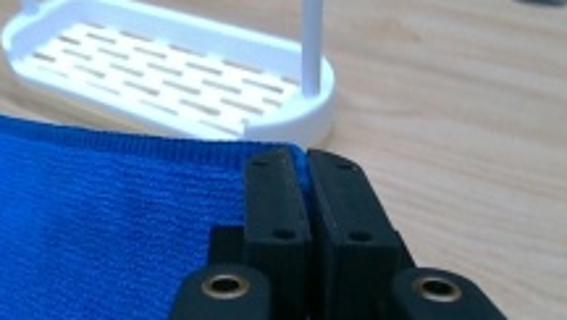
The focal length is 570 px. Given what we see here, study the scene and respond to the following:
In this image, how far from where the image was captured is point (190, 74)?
26.1 centimetres

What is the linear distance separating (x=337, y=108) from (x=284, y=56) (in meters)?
0.034

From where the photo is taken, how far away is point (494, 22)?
319mm

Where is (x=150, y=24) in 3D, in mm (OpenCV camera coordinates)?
(-67, -68, 287)

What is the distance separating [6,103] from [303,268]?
0.783 ft

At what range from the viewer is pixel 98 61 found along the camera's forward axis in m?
0.271

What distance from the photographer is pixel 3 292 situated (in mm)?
163

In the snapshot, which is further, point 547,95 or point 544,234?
point 547,95

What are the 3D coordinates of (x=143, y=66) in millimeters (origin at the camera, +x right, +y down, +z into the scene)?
(-66, -44, 267)

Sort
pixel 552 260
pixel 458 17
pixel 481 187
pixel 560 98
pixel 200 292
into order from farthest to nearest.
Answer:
pixel 458 17
pixel 560 98
pixel 481 187
pixel 552 260
pixel 200 292

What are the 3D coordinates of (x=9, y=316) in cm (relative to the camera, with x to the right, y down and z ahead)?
(-7.9, 4.5, 15.7)

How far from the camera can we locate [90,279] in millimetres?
158

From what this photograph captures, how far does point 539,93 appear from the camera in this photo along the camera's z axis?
269 mm

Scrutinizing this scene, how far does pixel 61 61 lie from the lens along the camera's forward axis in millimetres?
271

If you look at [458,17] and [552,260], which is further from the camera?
[458,17]

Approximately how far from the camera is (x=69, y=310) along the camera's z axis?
15.4 cm

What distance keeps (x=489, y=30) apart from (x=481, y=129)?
0.288 ft

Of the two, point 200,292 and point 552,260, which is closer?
point 200,292

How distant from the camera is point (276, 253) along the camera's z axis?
77 millimetres

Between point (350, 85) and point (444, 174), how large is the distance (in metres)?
0.070

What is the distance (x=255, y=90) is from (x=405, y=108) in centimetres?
6.8

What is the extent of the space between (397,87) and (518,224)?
9.2 cm

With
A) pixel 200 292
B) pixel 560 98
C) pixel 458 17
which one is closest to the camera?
pixel 200 292
